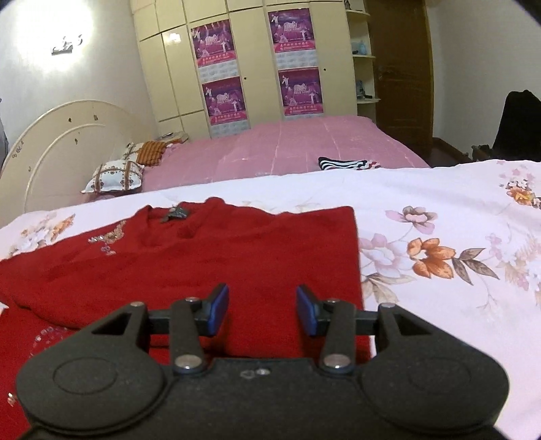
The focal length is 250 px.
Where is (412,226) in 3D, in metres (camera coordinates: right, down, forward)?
(0.154, -0.007, 0.228)

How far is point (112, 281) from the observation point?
20.0cm

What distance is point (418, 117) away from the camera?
8.243ft

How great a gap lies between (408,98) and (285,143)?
2.32 metres

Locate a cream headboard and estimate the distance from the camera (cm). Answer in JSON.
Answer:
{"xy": [60, 146], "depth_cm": 111.7}

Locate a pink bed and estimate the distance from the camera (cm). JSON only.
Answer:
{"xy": [304, 142], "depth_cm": 125.2}

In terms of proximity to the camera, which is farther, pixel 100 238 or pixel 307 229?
pixel 100 238

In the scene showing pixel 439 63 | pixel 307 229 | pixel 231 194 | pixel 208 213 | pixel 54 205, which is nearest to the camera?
pixel 307 229

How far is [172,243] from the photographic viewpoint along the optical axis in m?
0.25

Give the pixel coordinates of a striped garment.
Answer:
[349, 164]

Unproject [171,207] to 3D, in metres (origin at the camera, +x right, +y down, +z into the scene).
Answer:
(-0.133, -0.035, 0.335)

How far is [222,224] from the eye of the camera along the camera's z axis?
0.27 metres

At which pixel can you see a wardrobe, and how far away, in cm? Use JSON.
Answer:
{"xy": [253, 61], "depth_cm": 197.1}

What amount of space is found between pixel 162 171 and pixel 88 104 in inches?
33.32

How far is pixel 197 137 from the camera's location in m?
2.45

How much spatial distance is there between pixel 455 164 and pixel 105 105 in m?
3.40

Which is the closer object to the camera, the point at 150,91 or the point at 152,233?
the point at 152,233

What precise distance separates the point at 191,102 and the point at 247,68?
0.67 meters

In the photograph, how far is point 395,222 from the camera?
23.9 centimetres

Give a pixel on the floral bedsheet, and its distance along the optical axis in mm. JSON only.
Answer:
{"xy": [439, 210], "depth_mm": 239}

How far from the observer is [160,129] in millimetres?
2390

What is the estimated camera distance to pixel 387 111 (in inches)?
99.44

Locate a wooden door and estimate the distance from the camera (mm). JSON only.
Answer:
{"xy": [399, 67], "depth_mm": 2179}
